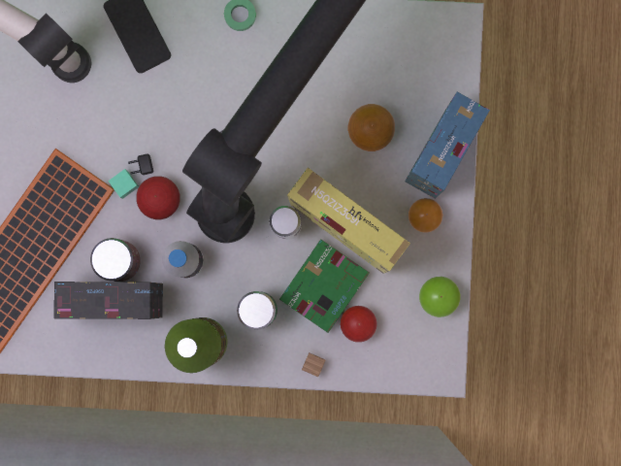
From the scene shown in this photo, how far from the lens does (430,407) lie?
3378mm

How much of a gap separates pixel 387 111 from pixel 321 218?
1.055 feet

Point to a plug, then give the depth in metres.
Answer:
(143, 164), 2.666 metres

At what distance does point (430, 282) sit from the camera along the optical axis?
2.616m

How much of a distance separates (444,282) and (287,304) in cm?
28.1

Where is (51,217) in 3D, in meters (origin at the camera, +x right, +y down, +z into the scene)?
(-0.462, -0.027, 2.664)

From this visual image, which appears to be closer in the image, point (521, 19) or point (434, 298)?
point (434, 298)

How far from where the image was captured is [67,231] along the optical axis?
2.662m

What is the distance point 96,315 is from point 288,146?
0.476 m

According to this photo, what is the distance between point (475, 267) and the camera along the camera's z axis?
3391 millimetres

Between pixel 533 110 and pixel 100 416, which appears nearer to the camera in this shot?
pixel 100 416

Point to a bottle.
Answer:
[182, 259]

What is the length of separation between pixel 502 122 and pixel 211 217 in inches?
45.28

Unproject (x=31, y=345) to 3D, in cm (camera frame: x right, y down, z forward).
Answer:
(-50.0, 20.1, 267.1)

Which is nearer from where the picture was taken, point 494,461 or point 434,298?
point 434,298

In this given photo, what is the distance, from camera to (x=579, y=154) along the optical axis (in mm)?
3400

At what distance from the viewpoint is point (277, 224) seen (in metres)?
2.542

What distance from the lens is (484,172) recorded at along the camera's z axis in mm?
3400

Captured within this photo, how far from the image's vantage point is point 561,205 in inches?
133.68
